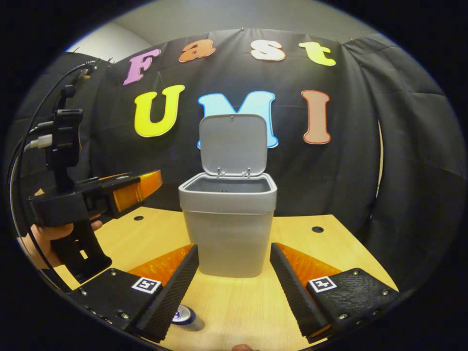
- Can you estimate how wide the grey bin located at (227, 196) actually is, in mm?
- About 176 millimeters.
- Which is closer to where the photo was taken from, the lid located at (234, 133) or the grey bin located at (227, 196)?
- The grey bin is in front.
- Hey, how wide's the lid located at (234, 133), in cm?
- About 19.0 centimeters, judging by the image.
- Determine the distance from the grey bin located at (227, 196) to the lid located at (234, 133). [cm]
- Roughly 23.6 centimeters.
